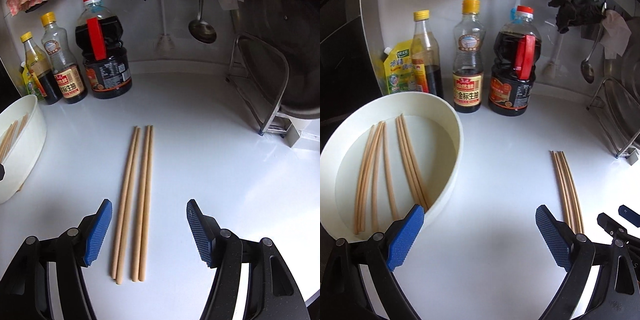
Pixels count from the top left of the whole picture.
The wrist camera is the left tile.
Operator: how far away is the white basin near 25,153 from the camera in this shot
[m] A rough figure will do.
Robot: 0.19 m
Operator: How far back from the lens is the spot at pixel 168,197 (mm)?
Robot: 195 mm
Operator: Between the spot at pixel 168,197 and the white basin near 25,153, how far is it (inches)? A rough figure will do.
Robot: 10 in
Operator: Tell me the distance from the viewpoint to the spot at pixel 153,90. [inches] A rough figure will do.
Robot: 13 in
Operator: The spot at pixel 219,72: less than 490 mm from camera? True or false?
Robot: true
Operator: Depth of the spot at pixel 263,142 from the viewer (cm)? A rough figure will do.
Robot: 24 cm
